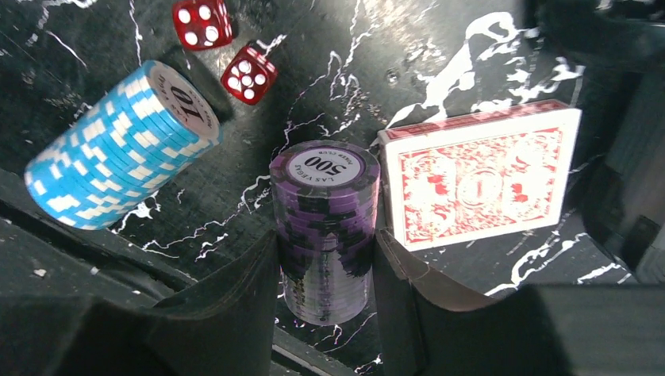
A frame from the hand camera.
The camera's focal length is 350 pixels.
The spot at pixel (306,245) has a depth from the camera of 12.3cm.
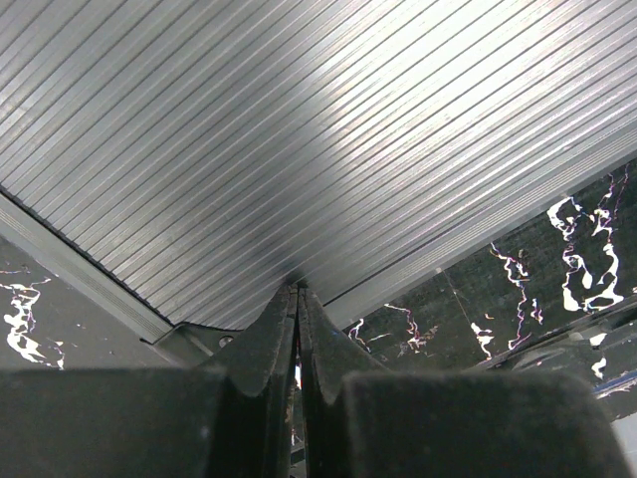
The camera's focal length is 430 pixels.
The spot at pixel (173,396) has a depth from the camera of 3.2cm.
